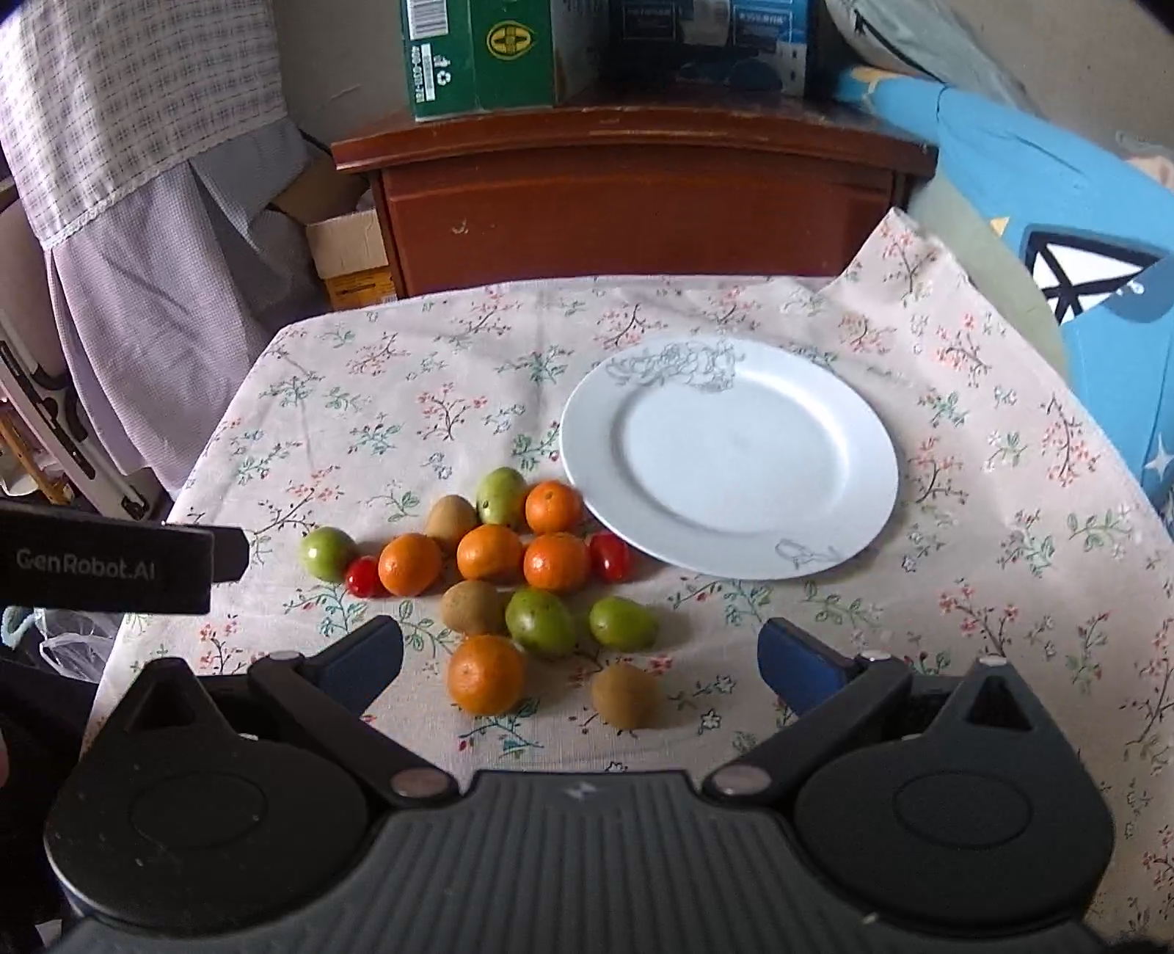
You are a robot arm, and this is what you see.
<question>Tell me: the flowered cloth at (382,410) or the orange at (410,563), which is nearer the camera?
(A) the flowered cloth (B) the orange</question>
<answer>B</answer>
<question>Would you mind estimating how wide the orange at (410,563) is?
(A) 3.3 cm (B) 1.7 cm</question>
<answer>A</answer>
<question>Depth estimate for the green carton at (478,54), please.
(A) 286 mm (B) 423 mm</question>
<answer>A</answer>
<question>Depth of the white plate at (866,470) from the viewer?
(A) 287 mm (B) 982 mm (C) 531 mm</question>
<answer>A</answer>
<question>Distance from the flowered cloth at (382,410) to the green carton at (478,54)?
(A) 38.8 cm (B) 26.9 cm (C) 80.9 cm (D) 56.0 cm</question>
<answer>B</answer>
